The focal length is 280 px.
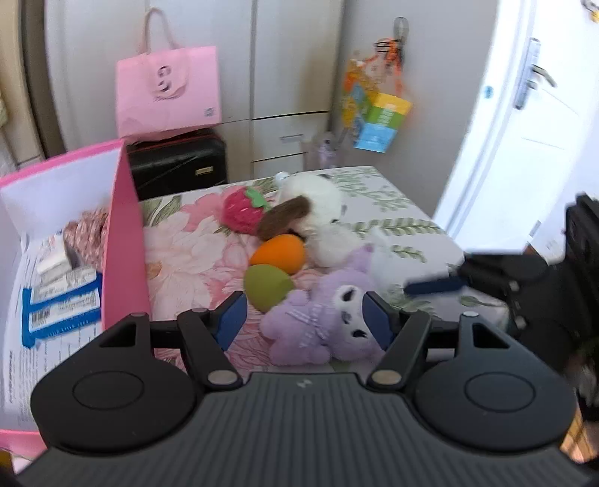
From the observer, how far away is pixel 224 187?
0.380 meters

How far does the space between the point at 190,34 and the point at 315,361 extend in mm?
912

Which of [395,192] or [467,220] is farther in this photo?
[467,220]

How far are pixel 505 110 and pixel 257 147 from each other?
2.874ft

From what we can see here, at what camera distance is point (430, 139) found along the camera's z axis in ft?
2.165

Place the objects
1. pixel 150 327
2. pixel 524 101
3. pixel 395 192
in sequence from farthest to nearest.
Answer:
pixel 524 101 → pixel 395 192 → pixel 150 327

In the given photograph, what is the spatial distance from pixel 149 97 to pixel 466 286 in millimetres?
827

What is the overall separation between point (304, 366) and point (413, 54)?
796 mm

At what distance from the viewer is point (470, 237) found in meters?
0.867

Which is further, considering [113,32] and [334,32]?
[334,32]

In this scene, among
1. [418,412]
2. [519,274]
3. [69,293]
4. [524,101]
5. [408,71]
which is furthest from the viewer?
[408,71]

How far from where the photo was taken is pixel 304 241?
277 millimetres

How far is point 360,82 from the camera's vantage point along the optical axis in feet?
2.378

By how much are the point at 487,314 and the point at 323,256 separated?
0.202m

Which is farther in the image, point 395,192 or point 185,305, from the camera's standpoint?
point 395,192

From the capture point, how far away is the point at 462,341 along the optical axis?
70 millimetres

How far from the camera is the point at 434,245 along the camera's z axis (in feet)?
1.094

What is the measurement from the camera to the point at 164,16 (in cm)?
56.9

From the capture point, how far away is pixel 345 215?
0.359m

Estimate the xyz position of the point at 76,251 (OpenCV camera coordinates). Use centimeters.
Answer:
(-23.6, 2.1, 22.0)

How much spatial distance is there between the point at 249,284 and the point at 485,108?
2.119 ft

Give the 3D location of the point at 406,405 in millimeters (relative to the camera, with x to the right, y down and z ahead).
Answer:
(23, 39, 50)

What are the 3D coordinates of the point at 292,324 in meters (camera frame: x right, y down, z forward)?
(-0.007, 0.069, 0.199)
